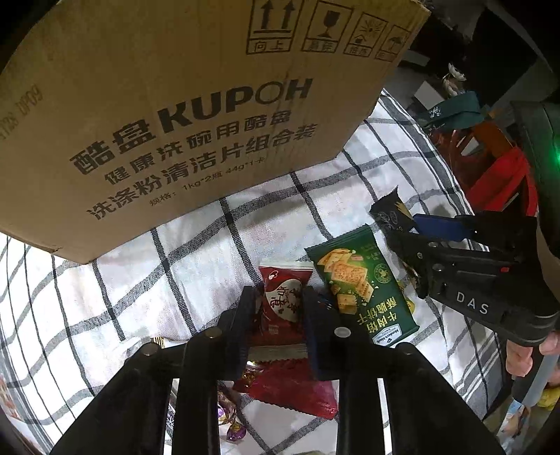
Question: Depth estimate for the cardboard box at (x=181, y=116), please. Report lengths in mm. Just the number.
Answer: 64

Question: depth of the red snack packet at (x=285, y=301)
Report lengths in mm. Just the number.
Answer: 116

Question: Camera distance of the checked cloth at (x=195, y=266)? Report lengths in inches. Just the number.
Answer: 5.4

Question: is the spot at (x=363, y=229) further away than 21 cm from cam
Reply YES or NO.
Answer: NO

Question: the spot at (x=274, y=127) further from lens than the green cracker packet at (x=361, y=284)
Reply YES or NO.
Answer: NO

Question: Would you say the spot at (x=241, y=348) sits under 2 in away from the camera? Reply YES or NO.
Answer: NO

